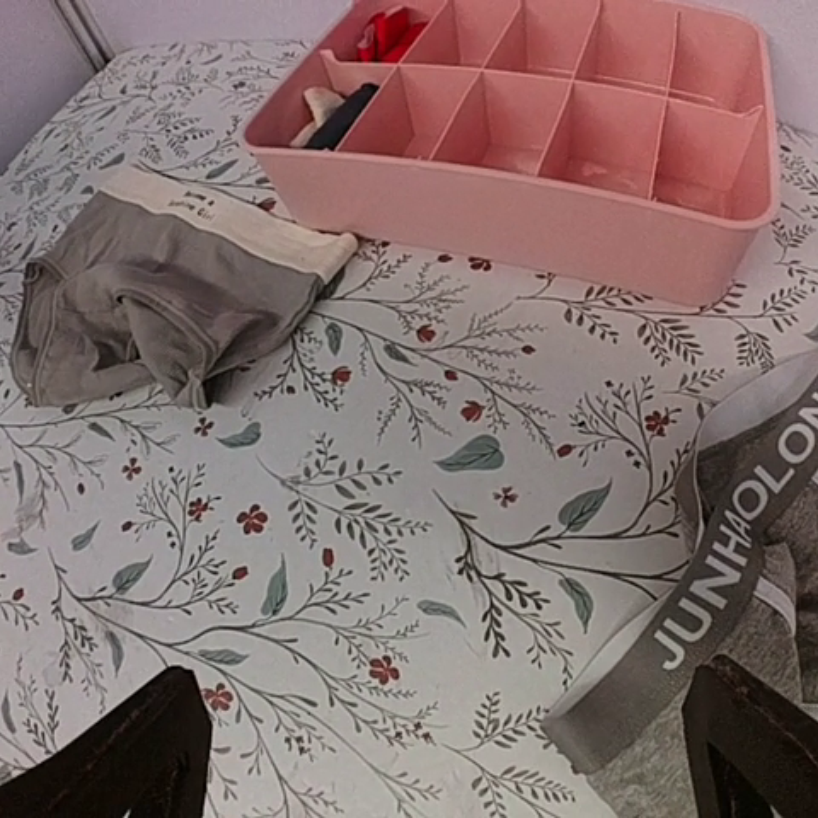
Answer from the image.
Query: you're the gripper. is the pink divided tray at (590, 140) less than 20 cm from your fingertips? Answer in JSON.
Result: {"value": false}
